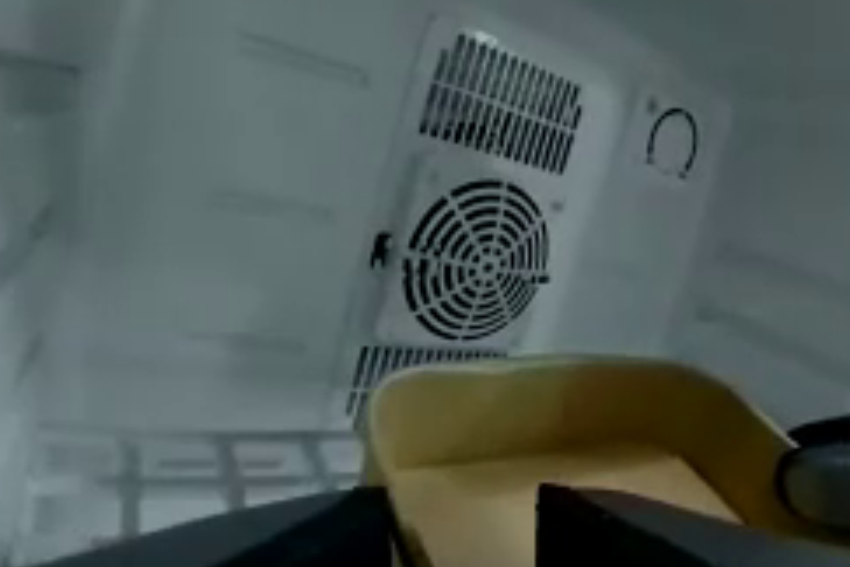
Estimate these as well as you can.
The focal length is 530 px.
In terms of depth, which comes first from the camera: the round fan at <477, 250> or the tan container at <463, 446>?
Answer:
tan container
